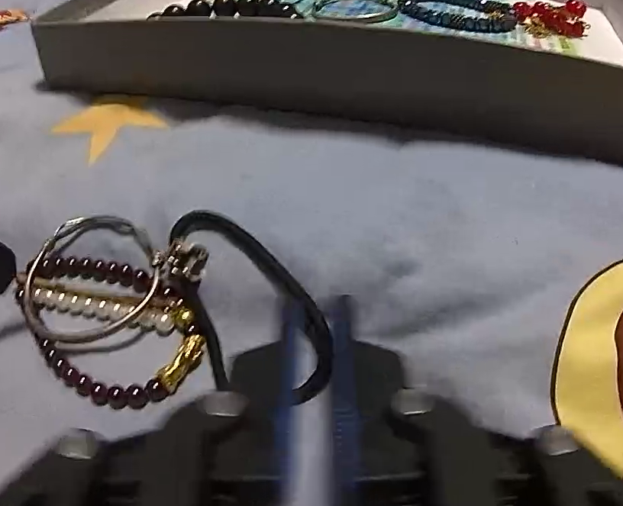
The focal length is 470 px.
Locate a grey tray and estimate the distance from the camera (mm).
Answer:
[379,82], 143 mm

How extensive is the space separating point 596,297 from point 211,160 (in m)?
0.13

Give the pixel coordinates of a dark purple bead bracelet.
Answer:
[102, 387]

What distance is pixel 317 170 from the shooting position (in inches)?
5.72

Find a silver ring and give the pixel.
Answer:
[86,277]

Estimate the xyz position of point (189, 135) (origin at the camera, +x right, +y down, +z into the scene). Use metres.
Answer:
(-0.045, -0.043, 0.165)

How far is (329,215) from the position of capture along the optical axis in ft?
0.44

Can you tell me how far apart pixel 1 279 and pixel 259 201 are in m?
0.08

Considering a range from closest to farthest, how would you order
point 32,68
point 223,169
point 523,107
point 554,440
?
point 554,440
point 523,107
point 223,169
point 32,68

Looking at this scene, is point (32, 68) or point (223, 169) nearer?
point (223, 169)

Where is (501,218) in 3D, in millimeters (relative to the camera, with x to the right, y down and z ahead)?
(53, -9, 125)

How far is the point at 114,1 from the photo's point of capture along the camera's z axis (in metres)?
0.23

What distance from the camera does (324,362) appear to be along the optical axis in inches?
4.54

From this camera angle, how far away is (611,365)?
0.10 metres

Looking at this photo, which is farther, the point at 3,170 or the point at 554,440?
the point at 3,170

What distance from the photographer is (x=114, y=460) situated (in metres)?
0.07

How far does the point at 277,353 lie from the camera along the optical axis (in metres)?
0.10

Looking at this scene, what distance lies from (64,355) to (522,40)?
0.24 metres

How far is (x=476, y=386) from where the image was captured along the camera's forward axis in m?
0.10

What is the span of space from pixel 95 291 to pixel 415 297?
0.10 m
